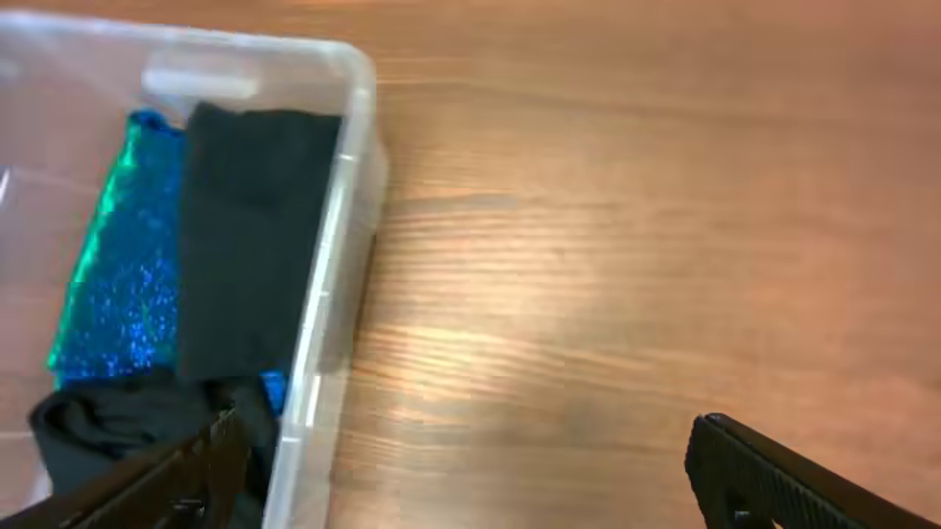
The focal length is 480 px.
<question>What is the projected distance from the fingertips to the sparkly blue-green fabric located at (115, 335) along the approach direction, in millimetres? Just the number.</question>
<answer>242</answer>
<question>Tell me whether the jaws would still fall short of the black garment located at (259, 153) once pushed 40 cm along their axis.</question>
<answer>nope</answer>
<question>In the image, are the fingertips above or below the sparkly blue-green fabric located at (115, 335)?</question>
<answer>below</answer>
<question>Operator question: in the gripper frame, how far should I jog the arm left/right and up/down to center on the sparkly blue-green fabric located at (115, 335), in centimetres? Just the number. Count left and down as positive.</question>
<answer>(27.9, 13.6)</answer>
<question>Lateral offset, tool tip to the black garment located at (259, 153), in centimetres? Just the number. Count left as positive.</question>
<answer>15.6</answer>
